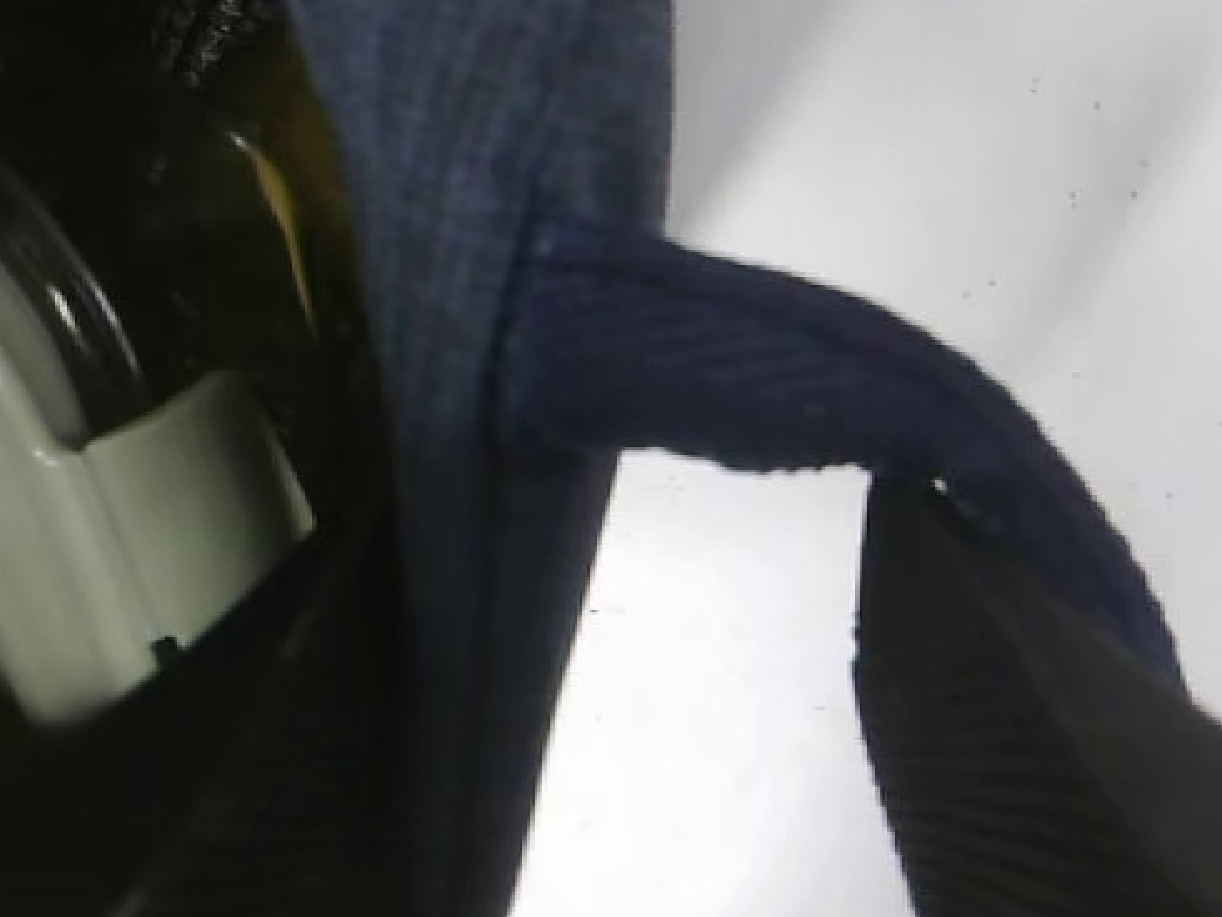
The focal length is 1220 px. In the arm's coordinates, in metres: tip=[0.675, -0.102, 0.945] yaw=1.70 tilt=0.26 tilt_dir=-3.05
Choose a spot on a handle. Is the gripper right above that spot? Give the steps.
Handle: pixel (845, 376)
Going straight down, the gripper lands at: (618, 309)
Error right in the image ≈ 0.016 m
Error up in the image ≈ 0.023 m, after correcting for the viewing angle (in raw pixels, the point is below the landing spot)
Image right, in the arm's axes = (cos(yaw), sin(yaw)) = (cos(1.70), sin(1.70)) = (-0.129, 0.992)
Image up, in the arm's axes = (-sin(yaw), cos(yaw)) = (-0.992, -0.129)
Move = error right · image right + error up · image up = 0.016 · (-0.129, 0.992) + 0.023 · (-0.992, -0.129) = (-0.025, 0.013) m
New position = tip + move = (0.675, -0.102) + (-0.025, 0.013) = (0.650, -0.089) m
Length of the move = √((-0.025)² + 0.013²) = 0.028 m
Lined up (within 0.02 m)? 0.028 ≥ 0.02, so no
